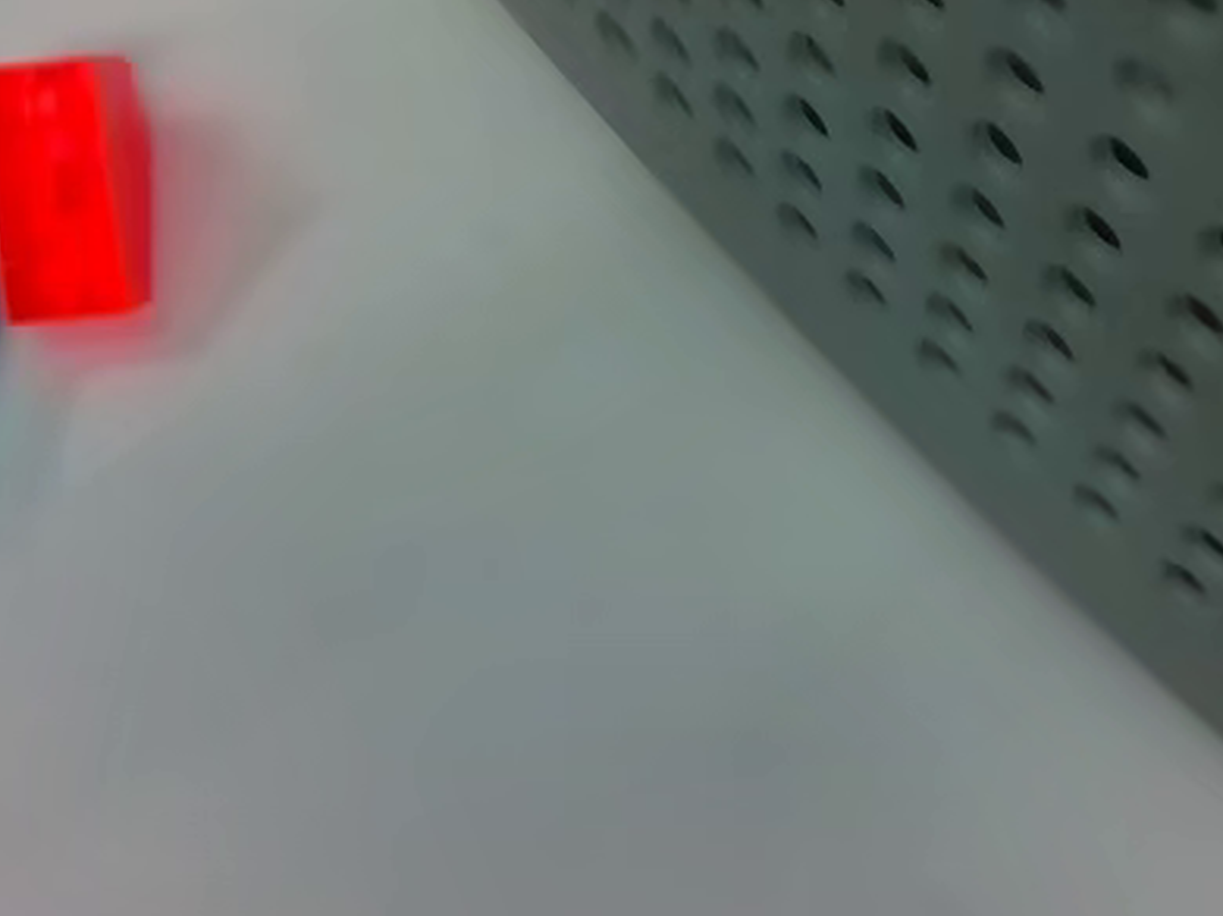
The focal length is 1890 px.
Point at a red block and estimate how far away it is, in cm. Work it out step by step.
Position in the image: (58, 127)
Edges: (50, 64), (87, 318)
Size in the image = √((87 − 50)² + (318 − 64)²) = 257 px
Actual size ≈ 3.1 cm
Depth = focal length × actual size / size in the image = 1890 × 3.1 / 257 = 22.8 cm
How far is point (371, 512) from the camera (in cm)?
22.5
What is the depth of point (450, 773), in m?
0.21
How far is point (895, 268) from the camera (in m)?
0.18
